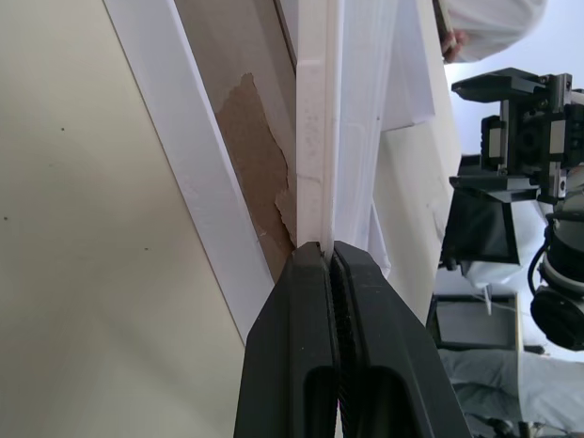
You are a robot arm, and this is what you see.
<question>What's the camera depth reading for the spot at pixel <24, 302> (centimeters)? Reply in plain English.</question>
<answer>The range from the camera to the spot at pixel <24, 302> is 8.6 centimetres.</answer>
<question>Depth to the spot at pixel <149, 368>, please. I need it in centimeters. Reply in plain English.</question>
<answer>The distance between the lens and the spot at pixel <149, 368> is 11.1 centimetres.</answer>
<question>Which object, the spot at pixel <321, 283> or the spot at pixel <65, 116>, has more distance to the camera? Reply in plain English.</question>
<answer>Checking the spot at pixel <321, 283> against the spot at pixel <65, 116>, the farther from the camera turns out to be the spot at pixel <65, 116>.</answer>
<question>Depth-wise, the spot at pixel <52, 164> or the spot at pixel <162, 62>: which comes first? Reply in plain English.</question>
<answer>Measured from the camera, the closer of the spot at pixel <52, 164> and the spot at pixel <162, 62> is the spot at pixel <52, 164>.</answer>
<question>Can you tell how far the spot at pixel <121, 379> is from the camera (centimeters)? Reply in plain English.</question>
<answer>As far as I can tell, the spot at pixel <121, 379> is 10.3 centimetres from the camera.</answer>
<question>Give me the direct distance from the spot at pixel <24, 302> to the spot at pixel <65, 116>. I need it in centimeters. Reply in plain English.</question>
<answer>The estimated distance from the spot at pixel <65, 116> to the spot at pixel <24, 302> is 5.0 centimetres.</answer>
